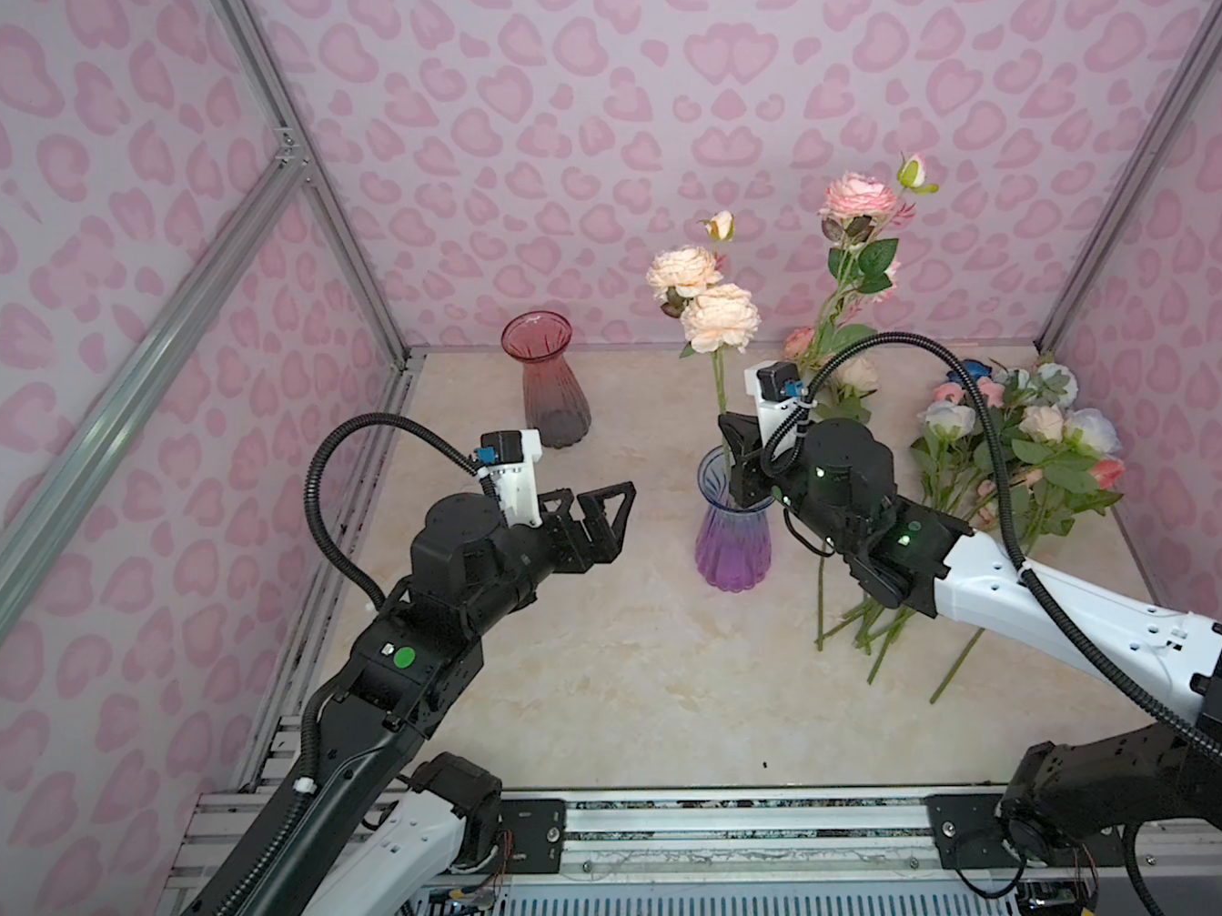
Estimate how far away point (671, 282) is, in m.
0.67
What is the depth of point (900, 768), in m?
0.80
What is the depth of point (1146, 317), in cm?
101.7
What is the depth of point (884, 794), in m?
0.78
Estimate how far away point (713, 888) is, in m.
0.72
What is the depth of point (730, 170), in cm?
100.6
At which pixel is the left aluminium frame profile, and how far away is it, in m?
(279, 176), 0.893 m
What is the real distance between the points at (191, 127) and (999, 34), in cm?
98.5
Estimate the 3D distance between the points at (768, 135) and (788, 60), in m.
0.10
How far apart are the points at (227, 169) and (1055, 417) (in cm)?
116.8
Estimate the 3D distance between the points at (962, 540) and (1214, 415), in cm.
58.9
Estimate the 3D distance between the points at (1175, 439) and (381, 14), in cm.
120.6
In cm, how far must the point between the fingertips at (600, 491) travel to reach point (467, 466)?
15.6
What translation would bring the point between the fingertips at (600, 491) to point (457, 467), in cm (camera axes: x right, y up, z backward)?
-11.1, 3.7, 11.7
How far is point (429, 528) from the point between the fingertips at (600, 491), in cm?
22.5
